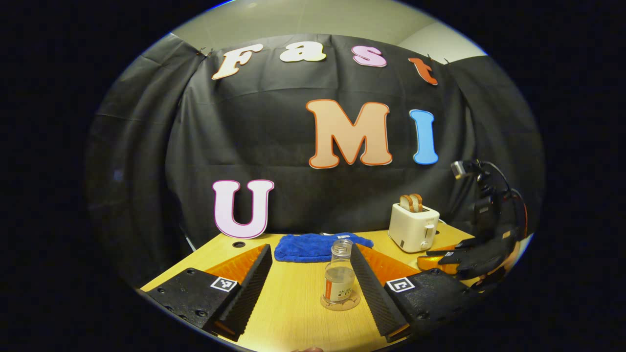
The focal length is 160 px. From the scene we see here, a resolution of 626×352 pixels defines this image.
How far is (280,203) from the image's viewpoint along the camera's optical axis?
2.059 feet

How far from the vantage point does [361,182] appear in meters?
0.61

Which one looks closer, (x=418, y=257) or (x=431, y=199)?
(x=418, y=257)

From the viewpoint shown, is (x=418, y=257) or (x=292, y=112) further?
(x=292, y=112)

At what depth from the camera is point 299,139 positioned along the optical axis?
593 mm

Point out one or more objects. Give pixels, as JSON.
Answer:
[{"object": "uncapped water bottle", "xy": [339, 280]}]

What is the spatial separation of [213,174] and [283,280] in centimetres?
57.7

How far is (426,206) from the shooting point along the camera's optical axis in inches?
22.99

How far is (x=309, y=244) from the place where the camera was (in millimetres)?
498

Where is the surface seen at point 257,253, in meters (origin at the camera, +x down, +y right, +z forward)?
(0.078, -0.051, 0.122)

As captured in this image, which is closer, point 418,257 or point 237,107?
point 418,257

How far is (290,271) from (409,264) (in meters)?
0.36

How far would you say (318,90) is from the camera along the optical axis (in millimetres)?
570

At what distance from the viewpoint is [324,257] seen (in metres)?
0.43

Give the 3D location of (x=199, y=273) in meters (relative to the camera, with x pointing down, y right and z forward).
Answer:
(0.069, -0.073, 0.062)

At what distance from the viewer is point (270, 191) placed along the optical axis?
62.1 centimetres

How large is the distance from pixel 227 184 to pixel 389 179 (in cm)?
70.1

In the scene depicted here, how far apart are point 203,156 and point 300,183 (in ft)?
1.59
